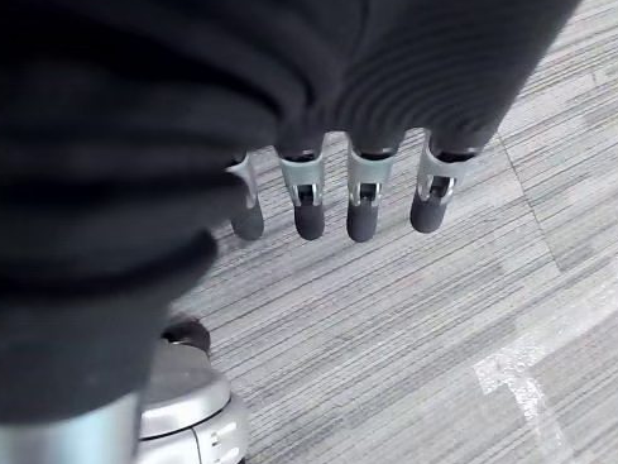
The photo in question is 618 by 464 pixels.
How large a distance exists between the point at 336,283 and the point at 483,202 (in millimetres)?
276

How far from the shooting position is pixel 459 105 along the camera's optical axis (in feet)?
0.335

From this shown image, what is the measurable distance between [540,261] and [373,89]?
0.673m

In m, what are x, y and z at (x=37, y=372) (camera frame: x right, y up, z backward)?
(-0.088, -0.046, -0.127)

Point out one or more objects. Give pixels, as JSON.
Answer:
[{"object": "grey striped carpet", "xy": [585, 196]}]

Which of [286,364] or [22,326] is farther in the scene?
[286,364]

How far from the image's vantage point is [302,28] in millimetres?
72

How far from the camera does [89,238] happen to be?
0.106 m

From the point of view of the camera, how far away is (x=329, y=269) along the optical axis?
1.889 ft

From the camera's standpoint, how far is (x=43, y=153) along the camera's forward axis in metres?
0.094

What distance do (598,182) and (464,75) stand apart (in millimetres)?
766

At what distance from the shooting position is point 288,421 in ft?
1.756

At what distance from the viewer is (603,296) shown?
26.34 inches

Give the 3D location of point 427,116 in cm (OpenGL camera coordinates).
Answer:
(3.2, 3.1, -11.0)

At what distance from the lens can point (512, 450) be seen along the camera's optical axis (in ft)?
1.971

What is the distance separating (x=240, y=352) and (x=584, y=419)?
0.577m

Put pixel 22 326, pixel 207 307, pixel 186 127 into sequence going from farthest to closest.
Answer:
pixel 207 307 > pixel 22 326 > pixel 186 127

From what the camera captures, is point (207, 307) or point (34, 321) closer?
point (34, 321)
